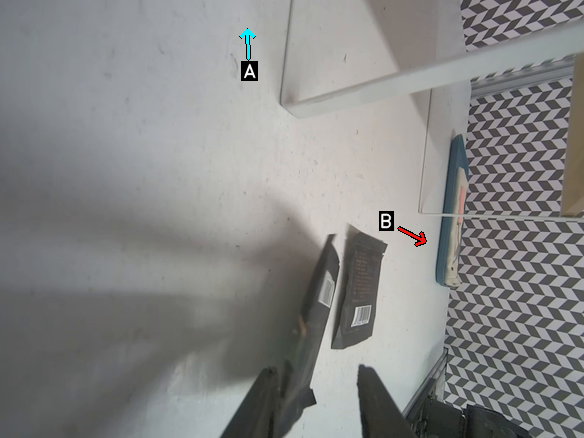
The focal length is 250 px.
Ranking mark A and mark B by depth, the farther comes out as mark B.
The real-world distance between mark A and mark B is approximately 42.1 centimetres.
